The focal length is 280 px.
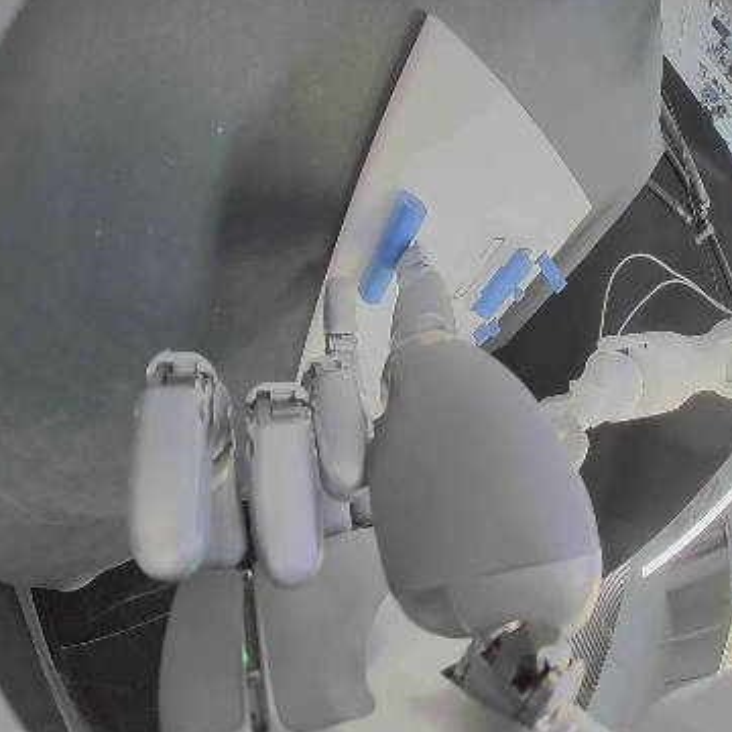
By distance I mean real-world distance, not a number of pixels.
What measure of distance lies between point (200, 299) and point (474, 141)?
137 mm

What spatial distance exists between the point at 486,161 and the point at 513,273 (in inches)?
4.11

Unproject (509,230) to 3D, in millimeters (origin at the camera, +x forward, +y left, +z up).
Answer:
(194, -115, 89)

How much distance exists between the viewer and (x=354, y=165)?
98 millimetres

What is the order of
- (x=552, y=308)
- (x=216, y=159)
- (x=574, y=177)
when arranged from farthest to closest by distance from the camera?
(x=552, y=308) → (x=574, y=177) → (x=216, y=159)

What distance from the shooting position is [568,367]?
66.6cm

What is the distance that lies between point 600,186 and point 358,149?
0.352 m

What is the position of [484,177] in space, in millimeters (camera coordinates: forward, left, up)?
(133, -66, 86)

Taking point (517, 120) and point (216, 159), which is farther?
point (517, 120)

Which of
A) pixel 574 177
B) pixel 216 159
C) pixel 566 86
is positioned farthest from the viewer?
pixel 574 177

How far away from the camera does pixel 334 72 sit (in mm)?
66

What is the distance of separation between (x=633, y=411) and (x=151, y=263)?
1.736ft

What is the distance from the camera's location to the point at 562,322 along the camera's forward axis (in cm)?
66.0

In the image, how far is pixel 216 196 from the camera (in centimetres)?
7.6

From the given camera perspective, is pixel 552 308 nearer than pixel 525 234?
No

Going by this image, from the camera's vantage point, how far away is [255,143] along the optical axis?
2.81 inches

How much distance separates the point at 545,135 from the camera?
12.7 centimetres

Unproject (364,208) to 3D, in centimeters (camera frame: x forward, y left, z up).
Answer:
(11.3, 0.1, 5.5)

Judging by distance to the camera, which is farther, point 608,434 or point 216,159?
point 608,434

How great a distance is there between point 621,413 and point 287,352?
0.453 meters

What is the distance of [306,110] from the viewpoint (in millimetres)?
72

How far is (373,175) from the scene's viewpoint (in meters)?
0.102

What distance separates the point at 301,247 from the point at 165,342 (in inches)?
2.72
